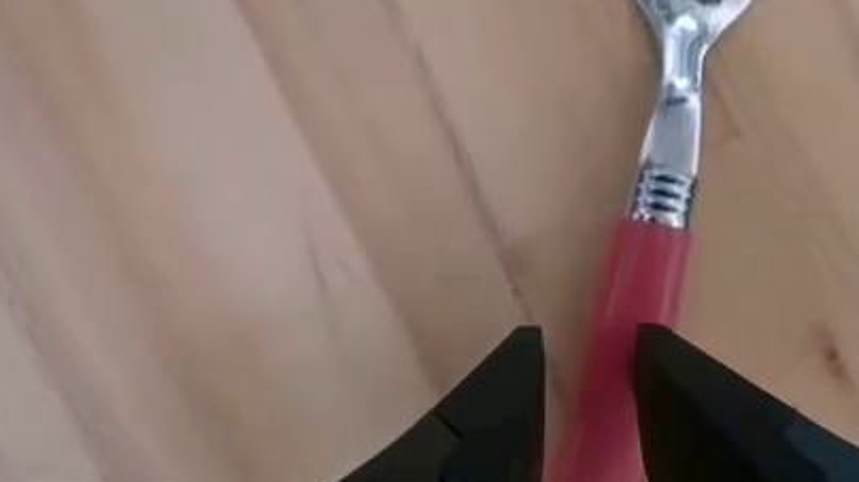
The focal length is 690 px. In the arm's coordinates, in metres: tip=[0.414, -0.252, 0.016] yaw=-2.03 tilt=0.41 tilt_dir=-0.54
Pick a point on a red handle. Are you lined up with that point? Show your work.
Red handle: pixel (626, 281)
Going straight down, the gripper lands at: (593, 347)
Offset right in the picture: about 0.005 m
Offset up in the picture: about 0.011 m
Picture right, in the arm's axes = (cos(yaw), sin(yaw)) = (cos(-2.03), sin(-2.03)) = (-0.443, -0.896)
Picture up, in the arm's axes = (-sin(yaw), cos(yaw)) = (0.896, -0.443)
Move = offset right * picture right + offset up * picture up = 0.005 * (-0.443, -0.896) + 0.011 * (0.896, -0.443) = (0.008, -0.009) m
Target = tip + move = (0.414, -0.252) + (0.008, -0.009) = (0.422, -0.261) m
Length of the move = sqrt(0.008^2 + (-0.009)^2) = 0.012 m
Lined up (within 0.02 m)? 0.012 < 0.02, so yes
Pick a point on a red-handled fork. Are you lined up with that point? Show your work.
Red-handled fork: pixel (668, 166)
Going straight down, the gripper lands at: (593, 347)
Offset right in the picture: about 0.012 m
Offset up in the picture: about 0.029 m
Picture right, in the arm's axes = (cos(yaw), sin(yaw)) = (cos(-2.03), sin(-2.03)) = (-0.443, -0.896)
Picture up, in the arm's axes = (-sin(yaw), cos(yaw)) = (0.896, -0.443)
Move = offset right * picture right + offset up * picture up = 0.012 * (-0.443, -0.896) + 0.029 * (0.896, -0.443) = (0.021, -0.024) m
Target = tip + move = (0.414, -0.252) + (0.021, -0.024) = (0.435, -0.276) m
Length of the move = sqrt(0.021^2 + (-0.024)^2) = 0.032 m
Lined up (within 0.02 m)? 0.032 >= 0.02, so no
